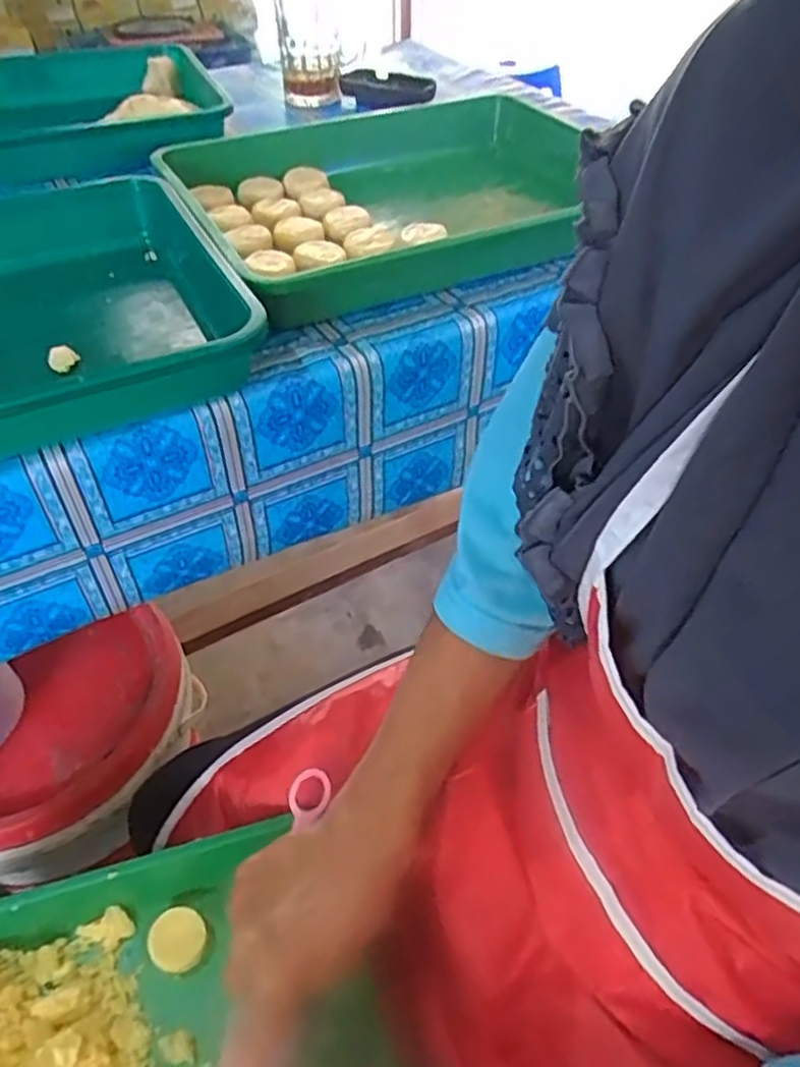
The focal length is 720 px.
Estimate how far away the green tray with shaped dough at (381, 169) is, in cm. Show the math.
Edges: (179, 196), (578, 131)
Real size ≈ 33.2 cm
Apparent size = √((578 - 179)² + (196 - 131)²) = 404 px
Depth = focal length × real size / apparent size = 720 × 33.2 / 404 = 59.2 cm
